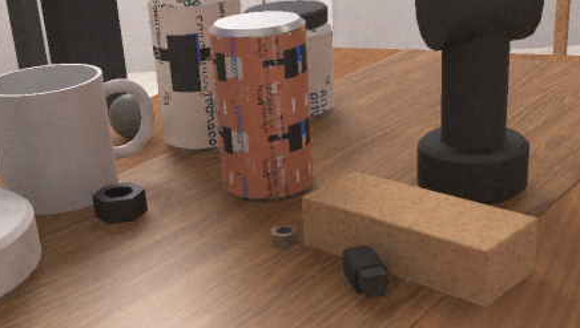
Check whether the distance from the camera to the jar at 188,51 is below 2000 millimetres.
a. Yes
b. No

a

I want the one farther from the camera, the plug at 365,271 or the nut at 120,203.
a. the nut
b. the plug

a

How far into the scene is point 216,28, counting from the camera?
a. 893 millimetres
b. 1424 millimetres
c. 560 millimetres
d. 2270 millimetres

c

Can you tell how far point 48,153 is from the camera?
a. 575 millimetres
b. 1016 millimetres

a

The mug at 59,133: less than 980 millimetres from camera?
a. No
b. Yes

b

